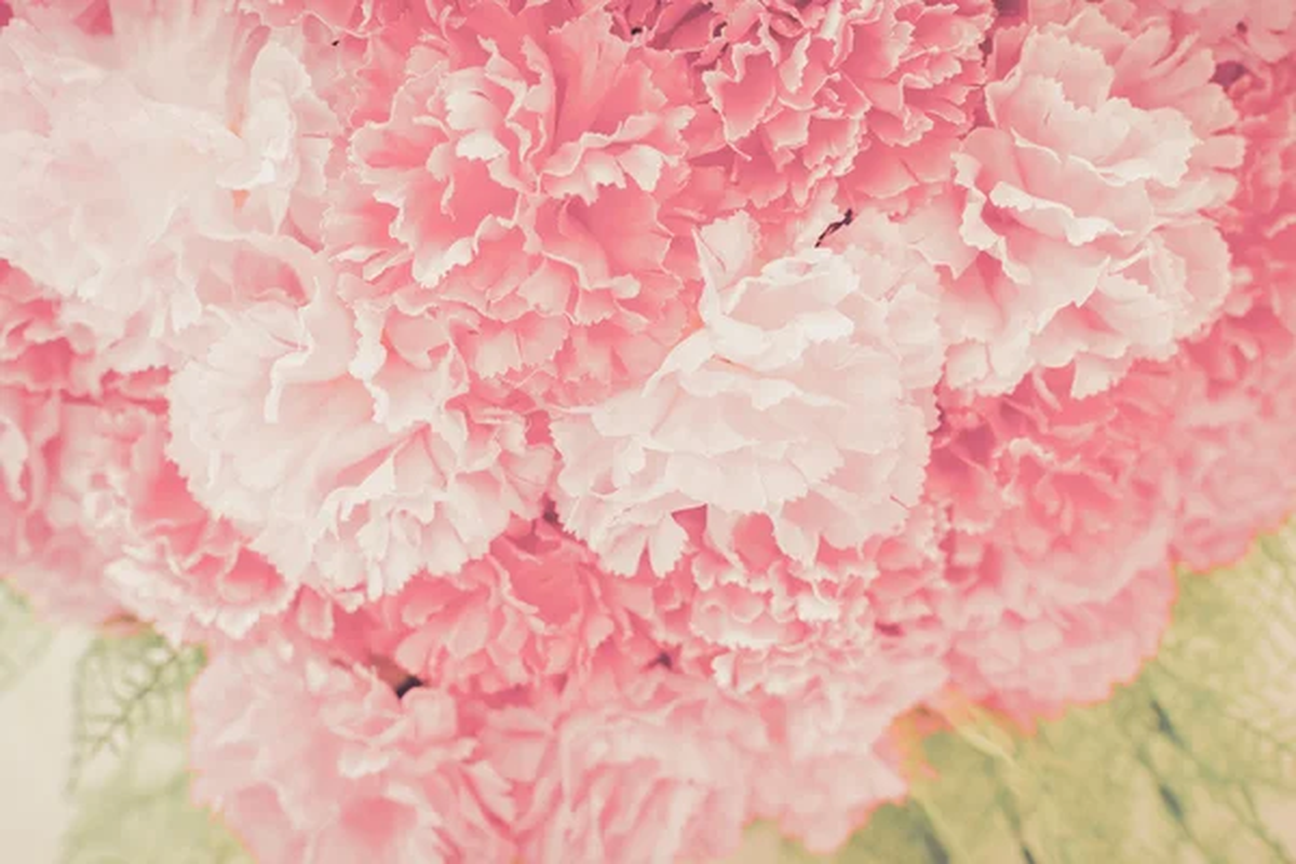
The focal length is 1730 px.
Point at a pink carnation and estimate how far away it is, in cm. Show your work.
Location: (765, 407)
Opposite edges: (575, 532), (929, 299)
Apparent span = √((929 − 575)² + (532 − 299)²) = 424 px
Real span ≈ 7.0 cm
Depth = focal length × real span / apparent span = 1730 × 7.0 / 424 = 28.6 cm
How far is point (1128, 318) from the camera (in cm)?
29.3
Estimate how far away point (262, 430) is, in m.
0.29
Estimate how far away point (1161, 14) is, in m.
0.30
